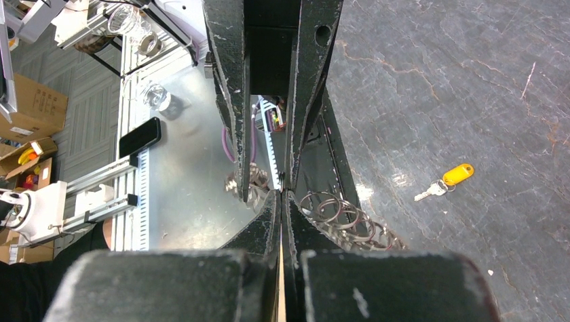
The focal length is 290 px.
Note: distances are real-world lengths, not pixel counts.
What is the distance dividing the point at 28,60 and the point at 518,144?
4.41 metres

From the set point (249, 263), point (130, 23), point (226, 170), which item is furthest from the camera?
point (130, 23)

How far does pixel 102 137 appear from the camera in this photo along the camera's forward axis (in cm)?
223.4

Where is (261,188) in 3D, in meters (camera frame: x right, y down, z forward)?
(-0.047, 0.055, 0.593)

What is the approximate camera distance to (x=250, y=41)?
0.16 metres

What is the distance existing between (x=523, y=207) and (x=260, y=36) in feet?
1.51

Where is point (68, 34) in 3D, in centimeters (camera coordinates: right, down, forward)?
(-84.8, -49.6, 113.7)

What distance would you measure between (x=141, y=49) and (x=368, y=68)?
2.341 feet

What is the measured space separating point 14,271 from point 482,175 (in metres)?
1.17

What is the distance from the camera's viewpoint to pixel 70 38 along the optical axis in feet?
3.73

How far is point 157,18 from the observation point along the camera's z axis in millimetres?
701

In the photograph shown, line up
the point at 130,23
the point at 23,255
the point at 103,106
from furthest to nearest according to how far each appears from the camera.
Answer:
1. the point at 103,106
2. the point at 23,255
3. the point at 130,23

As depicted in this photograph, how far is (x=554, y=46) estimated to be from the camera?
465 mm

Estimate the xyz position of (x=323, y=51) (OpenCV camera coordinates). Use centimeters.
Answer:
(1.8, -5.1, 13.7)

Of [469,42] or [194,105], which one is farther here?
[194,105]

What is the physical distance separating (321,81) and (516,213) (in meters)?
0.43

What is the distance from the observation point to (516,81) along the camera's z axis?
0.47 m

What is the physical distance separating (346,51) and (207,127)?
1.200 feet

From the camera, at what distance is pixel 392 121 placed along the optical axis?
1.755 ft

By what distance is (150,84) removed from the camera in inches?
30.78

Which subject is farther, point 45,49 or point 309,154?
point 45,49

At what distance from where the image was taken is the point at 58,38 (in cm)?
116.1

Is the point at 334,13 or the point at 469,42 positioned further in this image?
the point at 469,42
